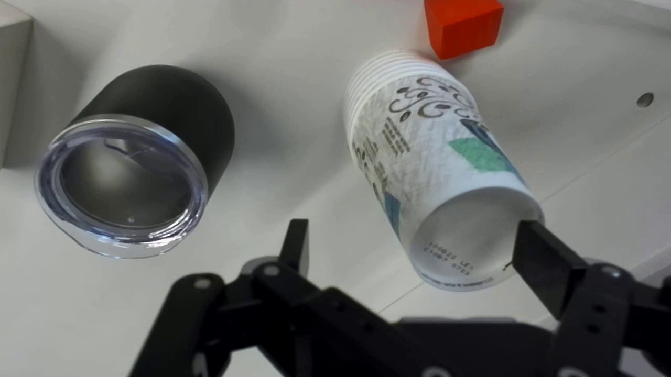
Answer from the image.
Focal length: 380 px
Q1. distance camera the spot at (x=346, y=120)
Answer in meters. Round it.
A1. 0.29 m

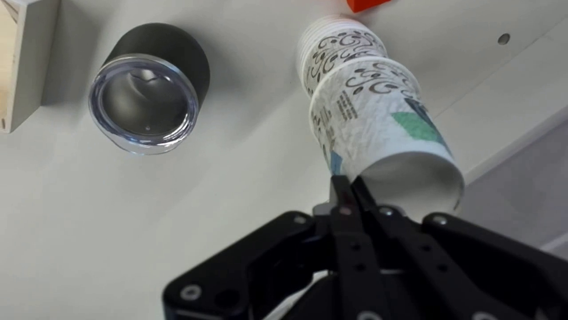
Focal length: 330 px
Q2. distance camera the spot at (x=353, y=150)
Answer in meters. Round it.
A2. 0.18 m

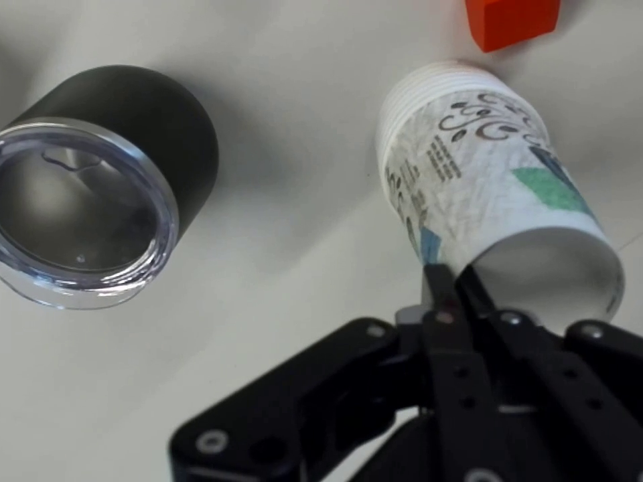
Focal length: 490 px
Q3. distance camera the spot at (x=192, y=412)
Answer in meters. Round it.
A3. 0.45 m

